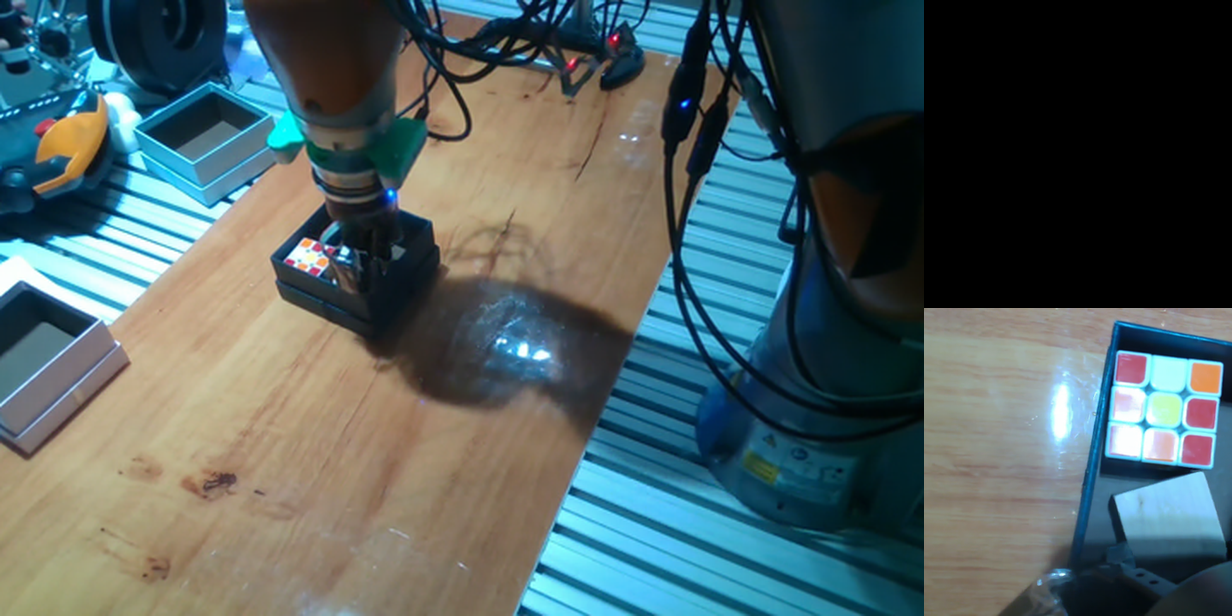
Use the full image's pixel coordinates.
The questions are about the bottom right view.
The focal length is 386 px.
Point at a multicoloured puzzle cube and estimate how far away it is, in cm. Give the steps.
Position in the image: (1166, 409)
Edge pixels: (1109, 403), (1217, 415)
Size in pixels = √((1217 - 1109)² + (415 - 403)²) = 109 px
Actual size ≈ 5.6 cm
Distance from the camera = focal length × actual size / size in pixels = 386 × 5.6 / 109 = 19.8 cm
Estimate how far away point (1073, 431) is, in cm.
25.5
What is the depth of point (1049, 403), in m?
0.25
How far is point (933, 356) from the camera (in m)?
0.25
